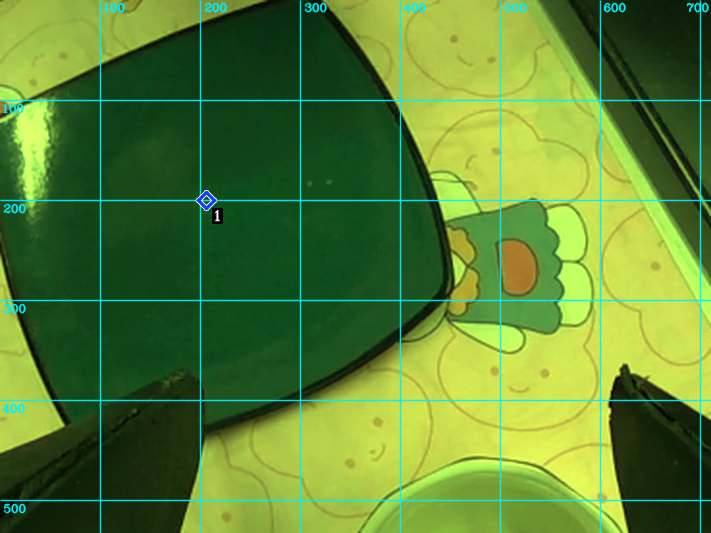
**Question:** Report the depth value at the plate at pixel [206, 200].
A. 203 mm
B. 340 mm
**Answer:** B

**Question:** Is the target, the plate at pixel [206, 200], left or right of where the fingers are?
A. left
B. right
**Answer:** A

